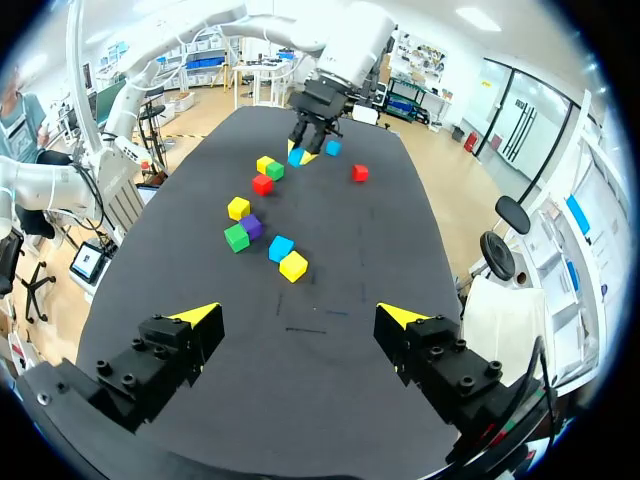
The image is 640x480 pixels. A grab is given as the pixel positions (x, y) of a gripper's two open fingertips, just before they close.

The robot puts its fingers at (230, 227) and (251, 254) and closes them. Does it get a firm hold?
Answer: Yes

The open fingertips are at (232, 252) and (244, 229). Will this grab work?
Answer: No

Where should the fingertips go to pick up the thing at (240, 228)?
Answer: [[224, 245], [265, 233]]

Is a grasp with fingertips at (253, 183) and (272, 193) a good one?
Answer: Yes

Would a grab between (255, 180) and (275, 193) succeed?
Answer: Yes

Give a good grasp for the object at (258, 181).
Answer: [[256, 197], [273, 181]]

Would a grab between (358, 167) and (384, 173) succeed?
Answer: No

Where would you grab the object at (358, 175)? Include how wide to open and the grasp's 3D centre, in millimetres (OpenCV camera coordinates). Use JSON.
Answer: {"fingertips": [[343, 170], [372, 176]], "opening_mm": 77, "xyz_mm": [133, -151, 516]}

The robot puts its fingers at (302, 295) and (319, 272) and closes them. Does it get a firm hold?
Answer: No

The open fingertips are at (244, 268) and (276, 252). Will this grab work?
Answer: No

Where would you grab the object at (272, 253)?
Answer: [[271, 270], [301, 252]]

